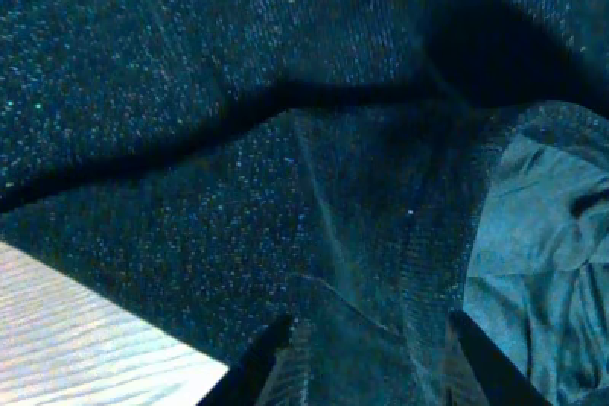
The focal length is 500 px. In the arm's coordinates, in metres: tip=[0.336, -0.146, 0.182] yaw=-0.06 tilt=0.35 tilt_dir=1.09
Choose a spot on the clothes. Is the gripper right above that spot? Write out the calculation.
Clothes: at (253, 40)
Going straight down, the gripper lands at: (311, 175)
Error right in the picture ~ -0.031 m
Error up in the picture ~ 0.073 m
Picture right, in the arm's axes = (cos(yaw), sin(yaw)) = (cos(-0.06), sin(-0.06)) = (0.998, -0.060)
Picture up, in the arm's axes = (-sin(yaw), cos(yaw)) = (0.060, 0.998)
Move = error right * picture right + error up * picture up = -0.031 * (0.998, -0.060) + 0.073 * (0.060, 0.998) = (-0.027, 0.075) m
Goal = tip + move = (0.336, -0.146) + (-0.027, 0.075) = (0.309, -0.071) m
Length of the move = sqrt((-0.027)**2 + 0.075**2) = 0.080 m
Lined up (within 0.02 m)? 0.080 >= 0.02, so no
